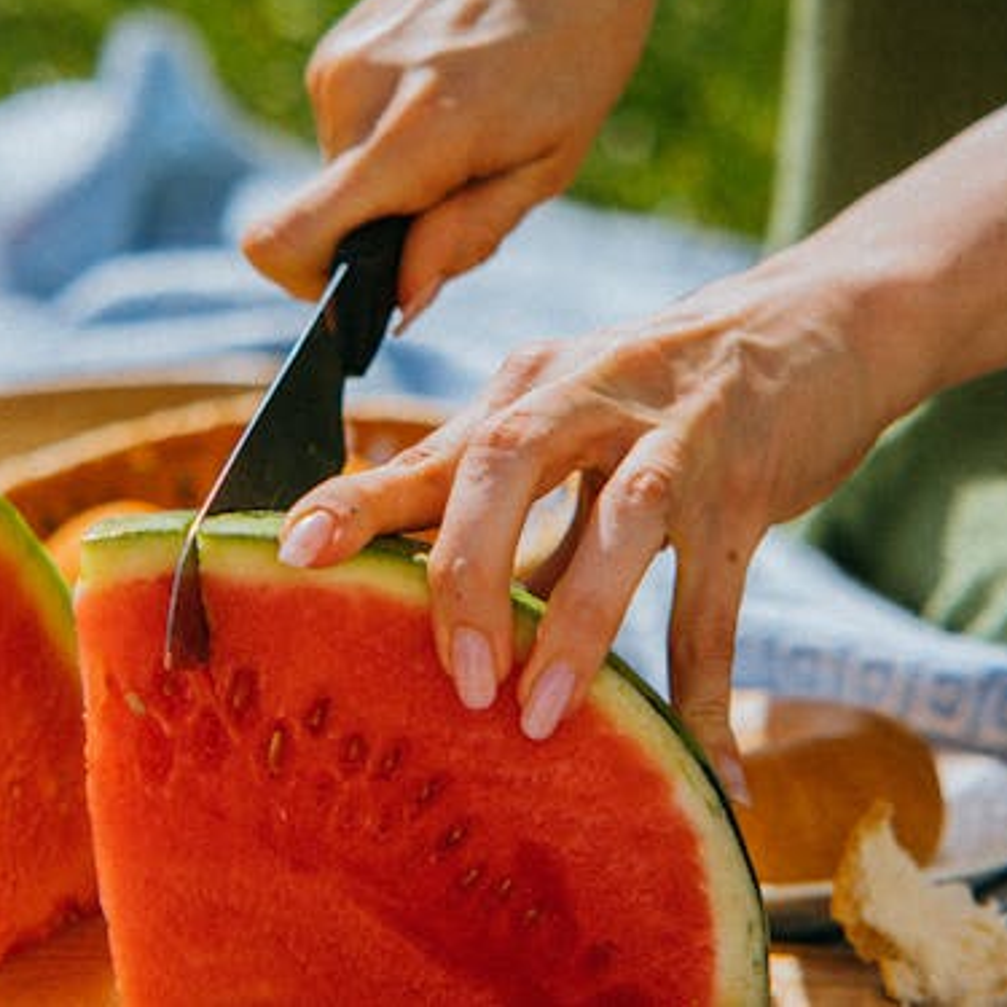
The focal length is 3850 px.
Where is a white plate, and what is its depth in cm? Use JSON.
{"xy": [965, 847], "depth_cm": 157.3}
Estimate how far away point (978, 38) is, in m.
1.973
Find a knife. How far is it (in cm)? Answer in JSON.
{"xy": [296, 414], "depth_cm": 142.0}
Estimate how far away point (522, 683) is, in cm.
127.6
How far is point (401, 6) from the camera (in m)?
1.634
